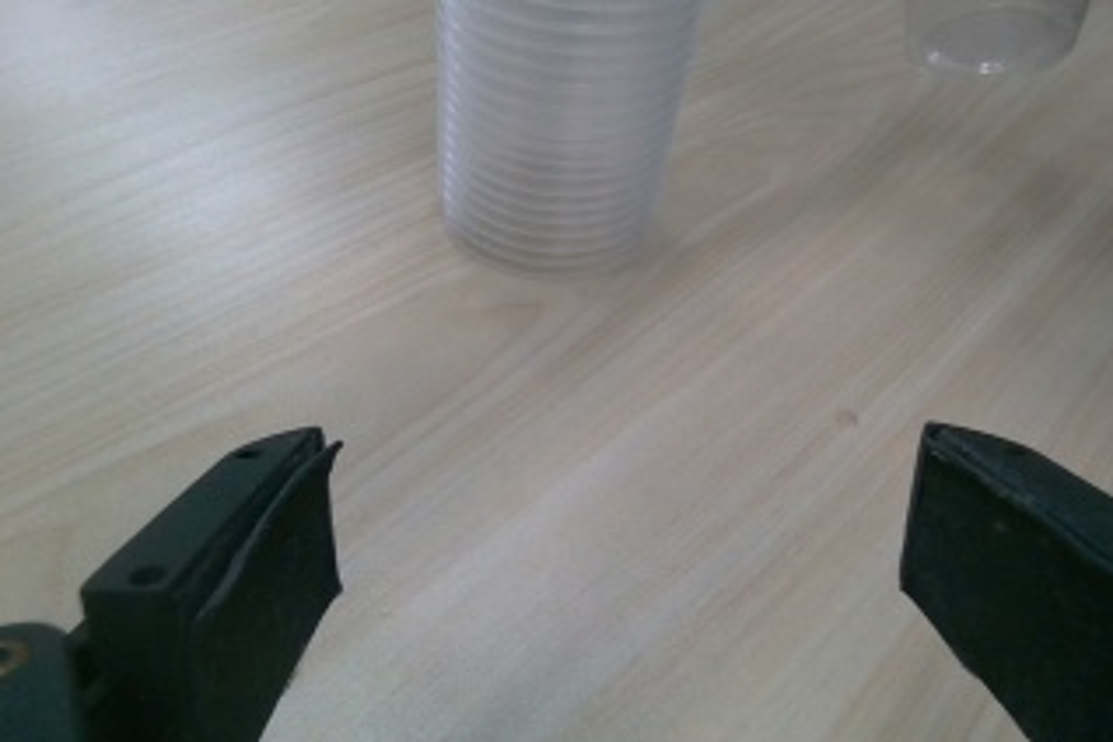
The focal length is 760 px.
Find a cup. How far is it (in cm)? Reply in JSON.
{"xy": [558, 68], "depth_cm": 18.3}
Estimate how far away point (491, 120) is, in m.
0.200
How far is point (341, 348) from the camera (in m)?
0.210
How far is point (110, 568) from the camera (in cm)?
6.8
